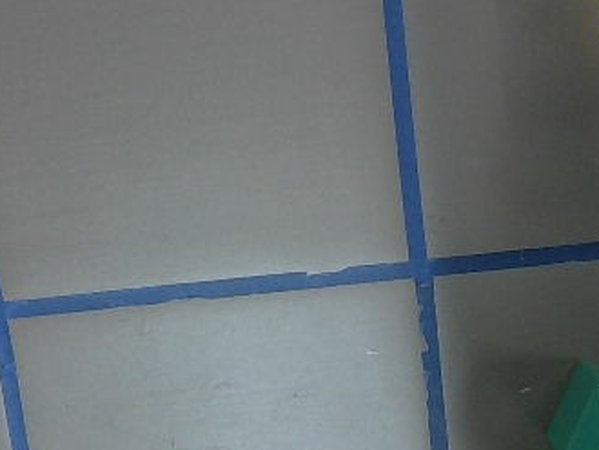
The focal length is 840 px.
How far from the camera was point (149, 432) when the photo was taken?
1.583 ft

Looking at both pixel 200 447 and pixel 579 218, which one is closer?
pixel 579 218

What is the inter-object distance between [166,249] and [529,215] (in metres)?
0.199

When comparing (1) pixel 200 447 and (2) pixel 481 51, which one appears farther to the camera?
(1) pixel 200 447

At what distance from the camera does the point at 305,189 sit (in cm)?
46.2

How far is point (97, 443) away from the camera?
0.487 m

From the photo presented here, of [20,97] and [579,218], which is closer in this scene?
[579,218]

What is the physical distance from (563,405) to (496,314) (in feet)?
0.201

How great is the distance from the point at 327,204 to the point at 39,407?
202 mm

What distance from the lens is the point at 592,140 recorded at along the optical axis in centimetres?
44.1

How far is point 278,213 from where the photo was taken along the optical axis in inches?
18.30

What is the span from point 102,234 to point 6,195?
0.056m

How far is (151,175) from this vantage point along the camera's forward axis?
0.472 m

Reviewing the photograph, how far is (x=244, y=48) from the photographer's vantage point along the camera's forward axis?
461 millimetres

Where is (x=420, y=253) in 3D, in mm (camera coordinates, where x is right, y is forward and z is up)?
(66, 456, -15)

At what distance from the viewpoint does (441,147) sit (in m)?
0.451

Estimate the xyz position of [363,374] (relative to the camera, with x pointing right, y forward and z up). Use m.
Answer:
(0.036, 0.465, -0.084)

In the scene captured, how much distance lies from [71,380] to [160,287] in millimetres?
75

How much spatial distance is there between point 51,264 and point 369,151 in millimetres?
187

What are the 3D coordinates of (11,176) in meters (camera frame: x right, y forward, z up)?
(-0.156, 0.482, 0.025)

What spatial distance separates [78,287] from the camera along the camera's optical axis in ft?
1.580
